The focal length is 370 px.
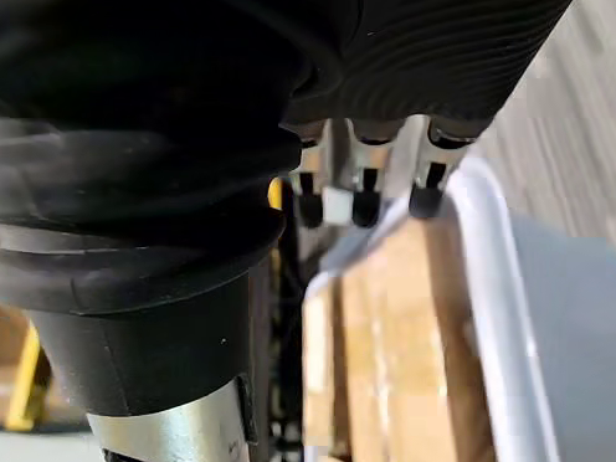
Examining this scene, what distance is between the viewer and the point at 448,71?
7.9 centimetres

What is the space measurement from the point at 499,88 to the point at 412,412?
23.7cm

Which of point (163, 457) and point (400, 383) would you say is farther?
point (400, 383)

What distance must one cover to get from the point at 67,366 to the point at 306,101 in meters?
0.069

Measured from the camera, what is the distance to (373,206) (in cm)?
17.3

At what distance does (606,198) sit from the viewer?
624mm

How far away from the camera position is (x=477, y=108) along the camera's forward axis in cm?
9.3

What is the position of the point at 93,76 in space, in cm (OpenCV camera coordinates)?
(-2.4, -1.7, 4.6)

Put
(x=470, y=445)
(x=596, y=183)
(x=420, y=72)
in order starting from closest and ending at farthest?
(x=420, y=72) → (x=470, y=445) → (x=596, y=183)

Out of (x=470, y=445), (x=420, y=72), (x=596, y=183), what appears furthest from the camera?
(x=596, y=183)

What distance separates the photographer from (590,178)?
0.654 metres

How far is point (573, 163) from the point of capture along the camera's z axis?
686mm

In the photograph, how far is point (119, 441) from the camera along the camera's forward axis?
67 millimetres

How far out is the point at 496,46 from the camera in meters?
0.072

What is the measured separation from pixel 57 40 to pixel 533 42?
0.076 meters

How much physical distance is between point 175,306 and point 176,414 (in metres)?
0.023

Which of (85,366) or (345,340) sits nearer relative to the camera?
(85,366)

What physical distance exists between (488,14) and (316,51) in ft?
0.095

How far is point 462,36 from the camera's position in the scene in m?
0.069

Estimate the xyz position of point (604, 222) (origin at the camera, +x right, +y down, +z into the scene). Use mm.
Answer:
(494, -12, 622)

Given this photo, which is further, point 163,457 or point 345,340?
point 345,340

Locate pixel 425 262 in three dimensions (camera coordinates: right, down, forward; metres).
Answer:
(0.085, 0.023, 0.269)

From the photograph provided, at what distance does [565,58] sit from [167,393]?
2.952 feet
